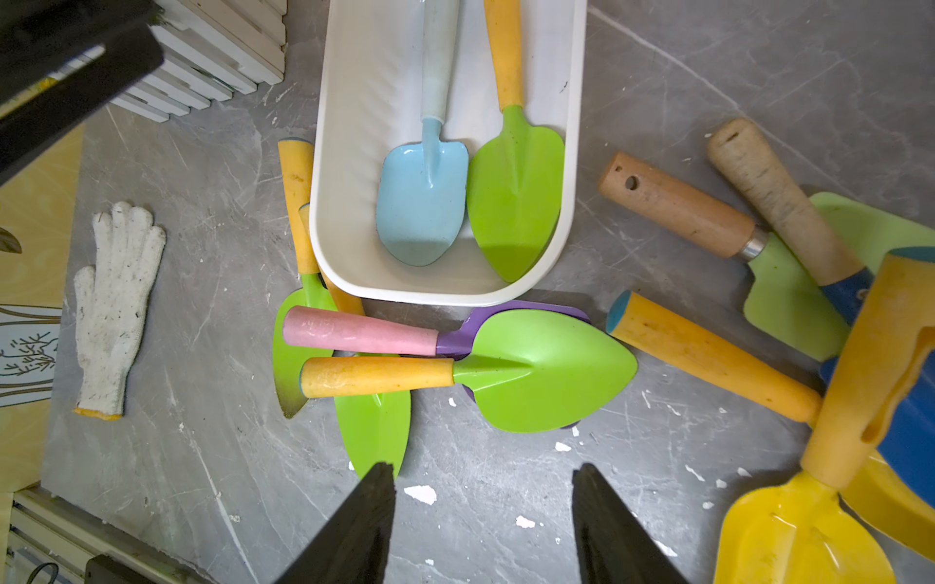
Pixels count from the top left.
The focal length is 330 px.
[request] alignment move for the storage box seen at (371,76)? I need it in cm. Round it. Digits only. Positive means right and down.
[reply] [-8, -11]
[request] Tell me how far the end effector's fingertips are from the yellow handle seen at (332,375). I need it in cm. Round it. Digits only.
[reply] 15
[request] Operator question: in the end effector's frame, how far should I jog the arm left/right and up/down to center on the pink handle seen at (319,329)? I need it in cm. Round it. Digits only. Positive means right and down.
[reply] [-10, 3]
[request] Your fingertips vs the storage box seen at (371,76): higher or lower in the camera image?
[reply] lower
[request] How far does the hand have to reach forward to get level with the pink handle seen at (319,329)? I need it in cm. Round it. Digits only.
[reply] 12
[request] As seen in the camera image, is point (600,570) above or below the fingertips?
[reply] below
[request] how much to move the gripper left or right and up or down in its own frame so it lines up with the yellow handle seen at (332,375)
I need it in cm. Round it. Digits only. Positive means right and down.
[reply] [-9, 5]
